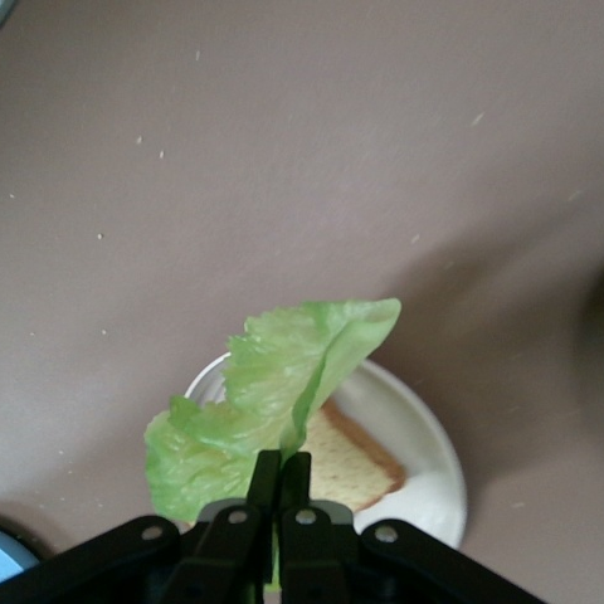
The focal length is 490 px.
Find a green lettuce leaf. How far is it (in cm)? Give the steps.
Position in the image: (292, 357)
Endpoints: (154, 506), (353, 301)
Apparent span = √((353 − 154)² + (506 − 301)²) = 286 px
Real span ≈ 11.4 cm
Distance from the camera = focal length × real span / apparent span = 490 × 11.4 / 286 = 19.5 cm
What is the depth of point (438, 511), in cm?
30.0
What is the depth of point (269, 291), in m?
0.315
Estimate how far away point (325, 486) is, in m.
0.307
